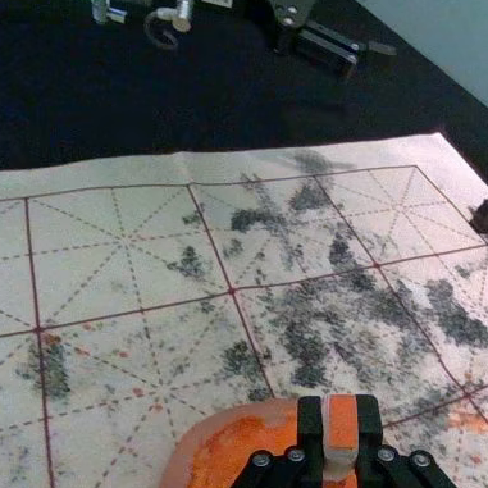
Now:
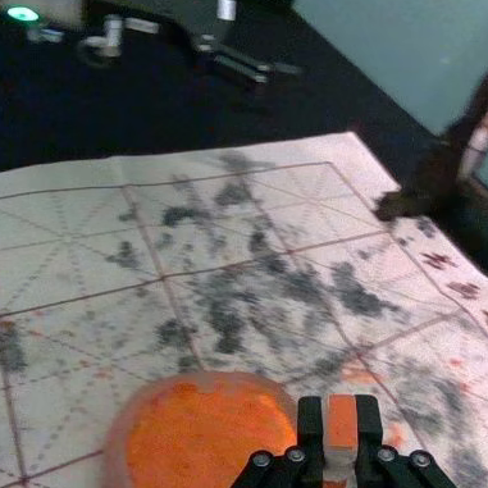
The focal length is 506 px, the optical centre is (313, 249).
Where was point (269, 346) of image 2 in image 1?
[358, 379]
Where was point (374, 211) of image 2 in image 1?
[471, 222]
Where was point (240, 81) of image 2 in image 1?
[328, 62]
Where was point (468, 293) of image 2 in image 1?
out of view
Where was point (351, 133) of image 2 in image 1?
[439, 135]
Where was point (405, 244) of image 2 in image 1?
out of view
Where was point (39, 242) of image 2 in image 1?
[92, 244]
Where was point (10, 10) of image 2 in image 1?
out of view
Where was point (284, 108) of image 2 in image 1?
[363, 106]
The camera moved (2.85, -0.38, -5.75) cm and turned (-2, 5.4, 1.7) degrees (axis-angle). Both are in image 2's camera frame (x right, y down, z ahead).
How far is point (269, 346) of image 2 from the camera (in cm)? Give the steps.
Same point in image 1: (358, 379)
Lens distortion: small
Without the rotation = (358, 379) rotated by (2, -5.4, -1.7) degrees = (314, 359)
Shift in x = 314 - 269 = 45 px
Pixels from centre = 314 - 313 = 1 px
Depth = (focal length * move right - pixels from centre * move ahead) / shift = (506 * 2.85 - 1 * (-5.75)) / 45 = (1442.1 - (-5.75)) / 45 = 1447.85 / 45 = 32.2 cm
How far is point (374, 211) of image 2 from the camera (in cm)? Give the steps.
Same point in image 1: (471, 222)
Lens distortion: small
Without the rotation = (471, 222) rotated by (2, -5.4, -1.7) degrees = (419, 201)
Shift in x = 419 - 374 = 45 px
Pixels from centre = 419 - 313 = 106 px
Depth = (focal length * move right - pixels from centre * move ahead) / shift = (506 * 2.85 - 106 * (-5.75)) / 45 = (1442.1 - (-609.5)) / 45 = 2051.6 / 45 = 45.6 cm
